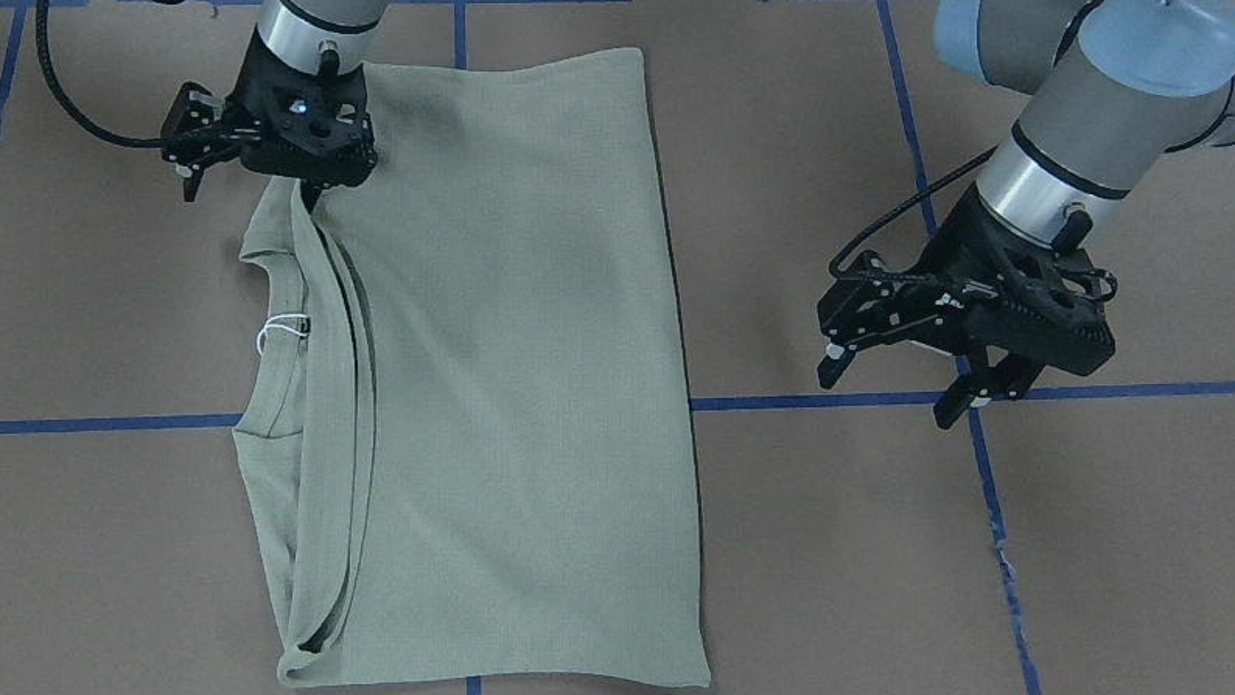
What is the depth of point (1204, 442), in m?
0.849
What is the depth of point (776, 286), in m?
0.887
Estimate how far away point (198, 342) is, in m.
0.849
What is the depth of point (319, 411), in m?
0.825
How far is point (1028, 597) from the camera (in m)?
0.793
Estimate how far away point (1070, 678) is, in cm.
76.9
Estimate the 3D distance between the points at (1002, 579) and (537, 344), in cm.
39.1
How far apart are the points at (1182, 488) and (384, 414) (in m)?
0.621
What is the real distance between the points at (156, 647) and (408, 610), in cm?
17.7
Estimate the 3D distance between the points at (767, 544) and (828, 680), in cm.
10.1
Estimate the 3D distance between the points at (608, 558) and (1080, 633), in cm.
34.7
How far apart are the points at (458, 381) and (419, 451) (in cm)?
6.3
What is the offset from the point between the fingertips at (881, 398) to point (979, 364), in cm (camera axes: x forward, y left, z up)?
-5.0, -4.9, 2.9
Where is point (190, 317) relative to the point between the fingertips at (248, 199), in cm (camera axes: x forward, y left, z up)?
-0.8, 4.3, -9.4
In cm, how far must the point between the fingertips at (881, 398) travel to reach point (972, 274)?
14.0
